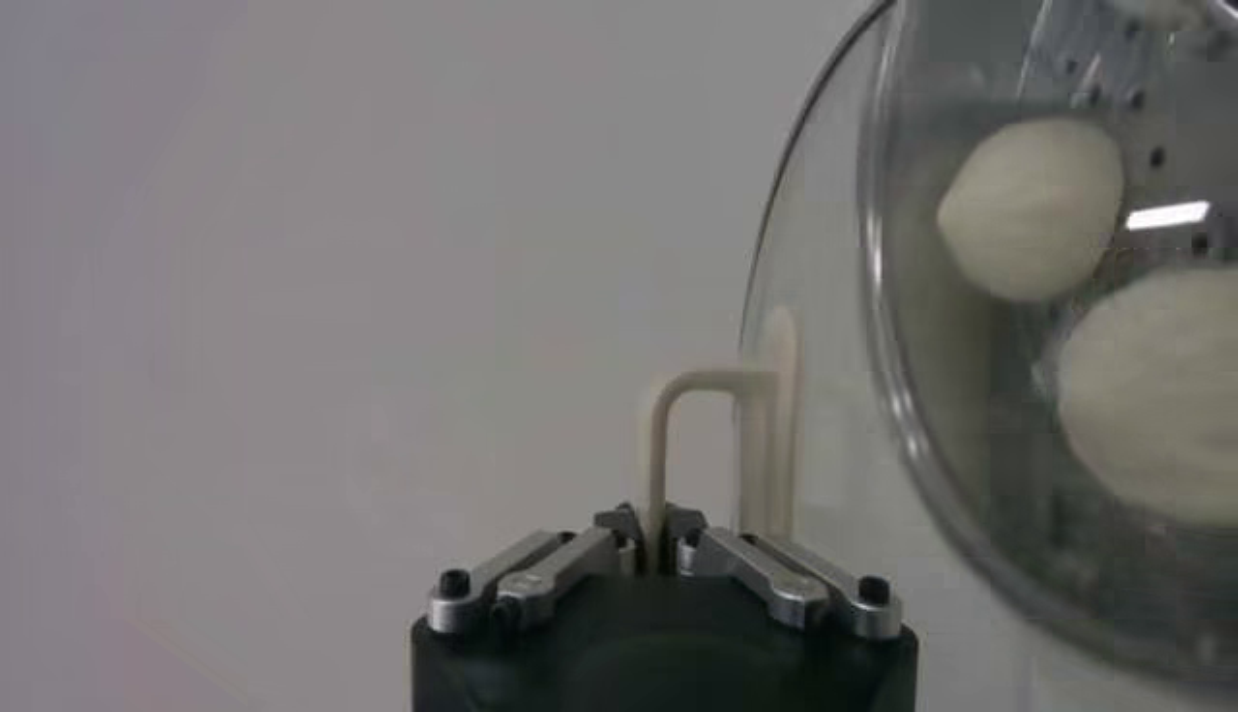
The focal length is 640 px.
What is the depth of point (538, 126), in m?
0.471
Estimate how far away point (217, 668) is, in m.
0.529
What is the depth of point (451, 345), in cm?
49.4
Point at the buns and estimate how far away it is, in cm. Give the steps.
Location: (1033, 204)
Edge pixels: (990, 291), (1077, 118)
Size in pixels = √((1077 − 990)² + (291 − 118)²) = 194 px
Actual size ≈ 7.4 cm
Depth = focal length × actual size ÷ size in pixels = 640 × 7.4 ÷ 194 = 24.4 cm
